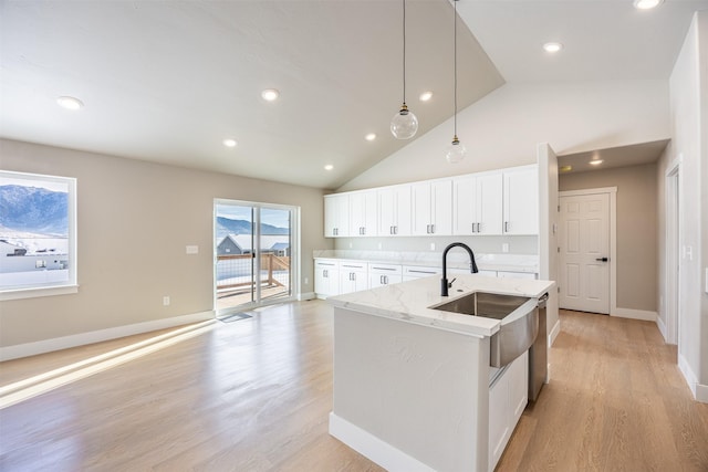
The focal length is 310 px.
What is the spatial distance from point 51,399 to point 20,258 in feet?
6.65

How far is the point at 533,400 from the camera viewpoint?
95.4 inches

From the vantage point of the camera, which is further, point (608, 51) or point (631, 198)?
point (631, 198)

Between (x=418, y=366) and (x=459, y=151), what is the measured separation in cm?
236

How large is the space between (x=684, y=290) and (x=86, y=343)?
6539 millimetres

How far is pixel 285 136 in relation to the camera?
174 inches

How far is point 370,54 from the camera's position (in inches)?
129

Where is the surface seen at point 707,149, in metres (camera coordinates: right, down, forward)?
(2.77, -0.68, 2.42)

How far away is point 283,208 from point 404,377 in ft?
16.5

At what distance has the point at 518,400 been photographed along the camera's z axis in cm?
213

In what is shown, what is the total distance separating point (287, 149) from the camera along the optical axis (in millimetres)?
4805

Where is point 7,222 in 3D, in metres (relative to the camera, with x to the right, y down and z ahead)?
(-3.96, -0.15, 3.52)

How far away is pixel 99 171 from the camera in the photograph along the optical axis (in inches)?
158

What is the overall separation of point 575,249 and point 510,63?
3326 mm

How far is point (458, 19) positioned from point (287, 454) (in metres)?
4.00

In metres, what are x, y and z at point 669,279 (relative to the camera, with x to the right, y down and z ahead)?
(3.87, 0.53, 3.78)

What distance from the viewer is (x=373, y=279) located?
5664 millimetres

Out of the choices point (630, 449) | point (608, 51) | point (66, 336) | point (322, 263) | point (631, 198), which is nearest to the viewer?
point (630, 449)

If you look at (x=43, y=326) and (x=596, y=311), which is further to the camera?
(x=596, y=311)

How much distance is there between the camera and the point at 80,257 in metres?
3.87

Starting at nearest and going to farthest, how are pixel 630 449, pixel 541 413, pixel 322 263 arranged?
pixel 630 449, pixel 541 413, pixel 322 263

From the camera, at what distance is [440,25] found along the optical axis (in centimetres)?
313

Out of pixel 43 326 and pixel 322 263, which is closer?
pixel 43 326
